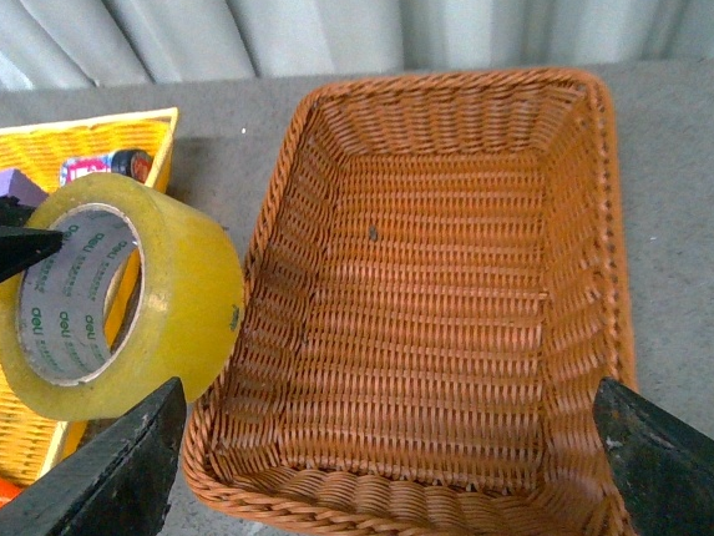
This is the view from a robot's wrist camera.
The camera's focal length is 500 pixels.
(1) If something struck the tape on its right as seen in the photo, would the tape move toward the middle or the edge of the frame?
Solution: The edge.
(2) Which side of the photo is the tape not on, right or left?
Solution: Right.
